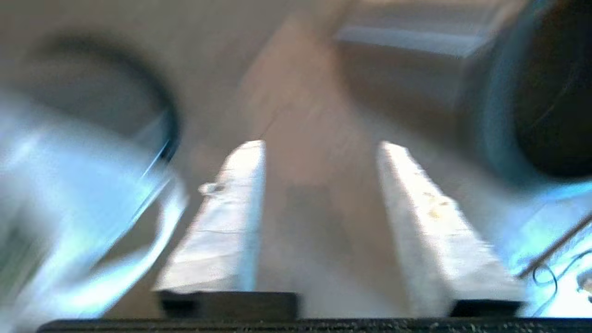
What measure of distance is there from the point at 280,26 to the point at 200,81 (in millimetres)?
159

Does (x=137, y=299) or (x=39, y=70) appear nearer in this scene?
(x=39, y=70)

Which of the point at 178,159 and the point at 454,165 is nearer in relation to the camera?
the point at 178,159

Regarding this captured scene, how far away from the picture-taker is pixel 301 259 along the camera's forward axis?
68.1 cm

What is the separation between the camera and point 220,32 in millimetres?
470

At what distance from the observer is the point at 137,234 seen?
56.5cm

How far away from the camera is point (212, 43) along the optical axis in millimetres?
473

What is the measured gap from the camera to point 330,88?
540mm

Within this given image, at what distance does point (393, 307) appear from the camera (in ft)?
2.63

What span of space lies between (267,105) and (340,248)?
0.37 metres

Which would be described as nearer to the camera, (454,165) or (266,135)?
(266,135)

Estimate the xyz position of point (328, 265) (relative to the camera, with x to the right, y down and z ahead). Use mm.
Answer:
(74, 231, 706)

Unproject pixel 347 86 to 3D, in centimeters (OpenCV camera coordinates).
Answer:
(9.2, -14.9, 54.7)

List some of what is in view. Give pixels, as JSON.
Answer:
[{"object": "dark ring", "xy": [161, 100]}, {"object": "pale bag", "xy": [69, 208]}]

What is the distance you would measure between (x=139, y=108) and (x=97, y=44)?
0.342 feet

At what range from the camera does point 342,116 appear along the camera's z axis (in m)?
0.57

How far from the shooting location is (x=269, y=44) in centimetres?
49.5

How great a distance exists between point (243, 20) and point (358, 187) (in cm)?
38.5
